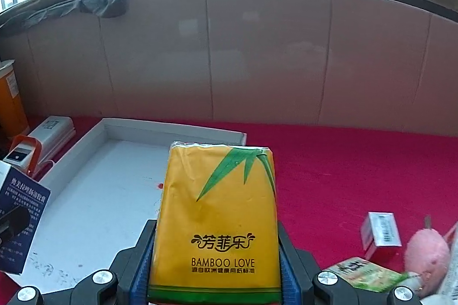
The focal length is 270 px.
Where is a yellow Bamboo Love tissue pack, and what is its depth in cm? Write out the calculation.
Pixel: (217, 236)
Edge pixels: (157, 224), (277, 230)
Apparent size = √((277 - 157)² + (230 - 224)²) = 120 px
True size ≈ 4.5 cm
Depth = focal length × true size / apparent size = 270 × 4.5 / 120 = 10.1 cm
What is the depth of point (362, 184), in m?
0.331
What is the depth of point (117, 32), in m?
0.405
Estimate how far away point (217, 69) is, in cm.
42.6
